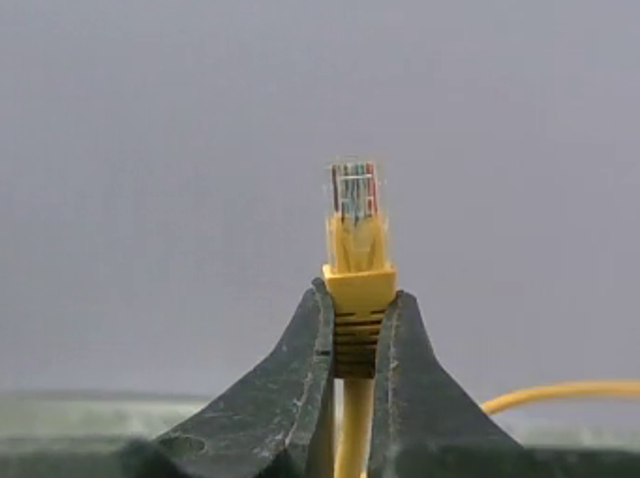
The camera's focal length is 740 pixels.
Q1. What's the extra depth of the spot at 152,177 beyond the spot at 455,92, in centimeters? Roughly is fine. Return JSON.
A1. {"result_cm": 12}

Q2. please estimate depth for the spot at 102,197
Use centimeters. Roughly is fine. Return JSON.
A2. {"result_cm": 80}

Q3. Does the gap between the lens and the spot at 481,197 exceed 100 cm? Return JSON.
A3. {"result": false}

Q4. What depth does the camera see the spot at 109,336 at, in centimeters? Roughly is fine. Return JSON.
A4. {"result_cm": 90}

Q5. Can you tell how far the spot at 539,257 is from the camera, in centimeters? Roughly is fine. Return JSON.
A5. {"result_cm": 72}

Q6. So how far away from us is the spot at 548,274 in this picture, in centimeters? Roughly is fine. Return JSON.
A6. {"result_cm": 73}

